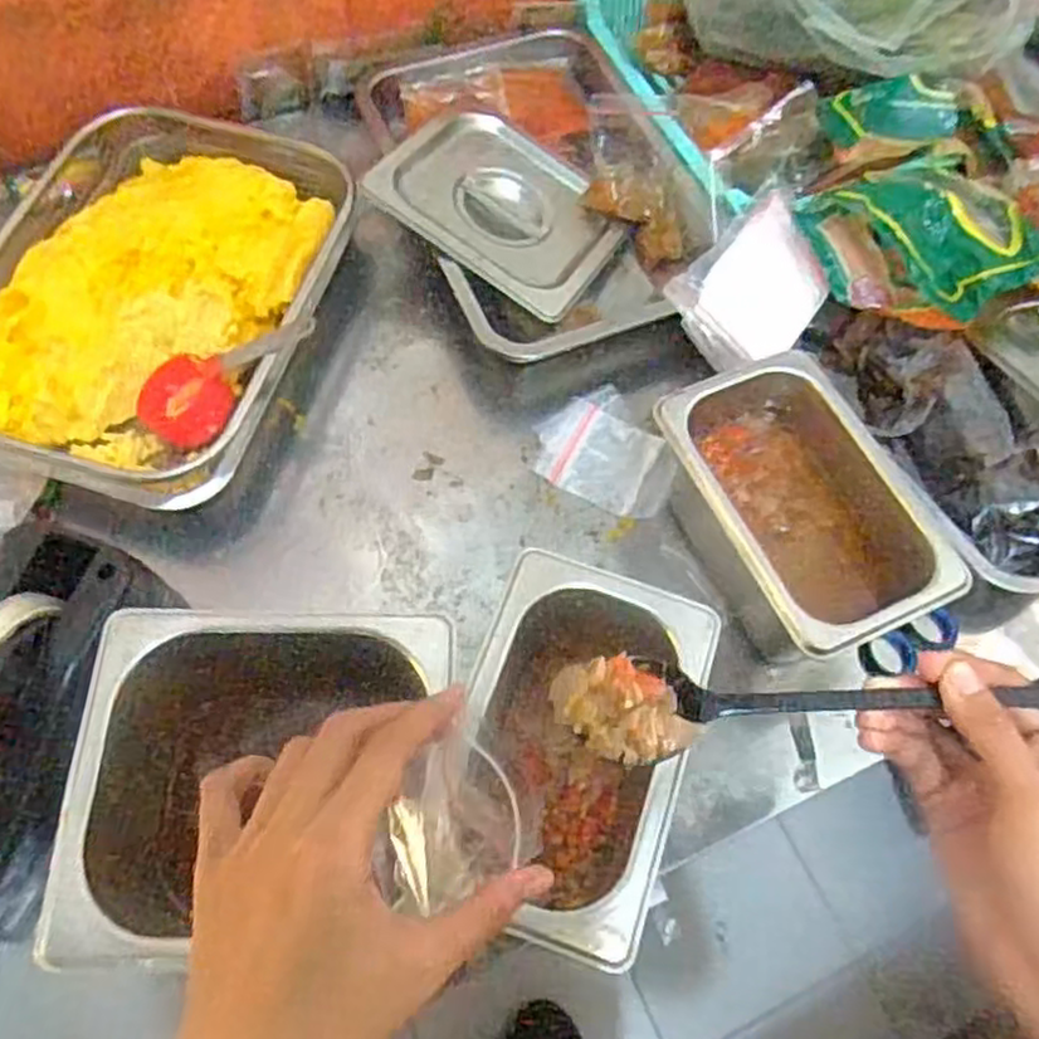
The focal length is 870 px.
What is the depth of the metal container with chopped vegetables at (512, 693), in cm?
45.9
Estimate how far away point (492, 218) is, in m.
0.64
